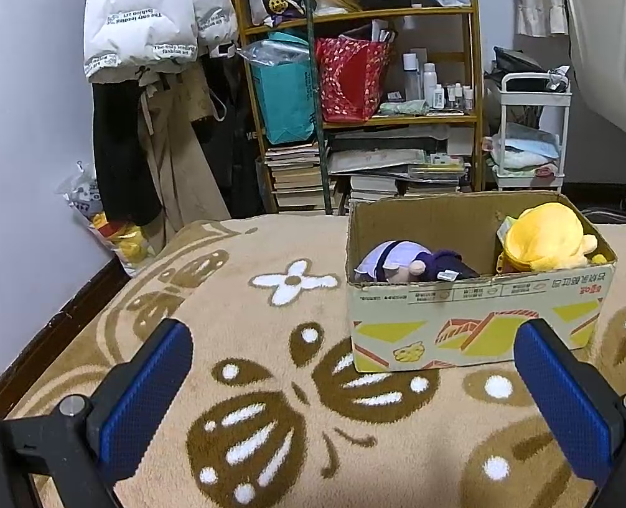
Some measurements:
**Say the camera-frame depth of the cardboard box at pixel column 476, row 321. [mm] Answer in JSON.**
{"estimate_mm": 298}

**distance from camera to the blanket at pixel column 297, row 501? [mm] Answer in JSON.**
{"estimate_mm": 258}

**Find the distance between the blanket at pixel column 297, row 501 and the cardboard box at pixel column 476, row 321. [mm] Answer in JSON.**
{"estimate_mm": 209}

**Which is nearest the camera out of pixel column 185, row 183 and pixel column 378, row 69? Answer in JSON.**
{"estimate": "pixel column 378, row 69"}

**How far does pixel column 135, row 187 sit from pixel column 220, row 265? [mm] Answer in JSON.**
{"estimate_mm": 675}

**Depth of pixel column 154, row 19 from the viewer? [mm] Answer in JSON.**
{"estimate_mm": 716}

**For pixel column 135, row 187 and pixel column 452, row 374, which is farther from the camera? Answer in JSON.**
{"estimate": "pixel column 135, row 187"}

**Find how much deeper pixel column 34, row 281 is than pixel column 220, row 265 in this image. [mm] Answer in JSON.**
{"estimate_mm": 416}

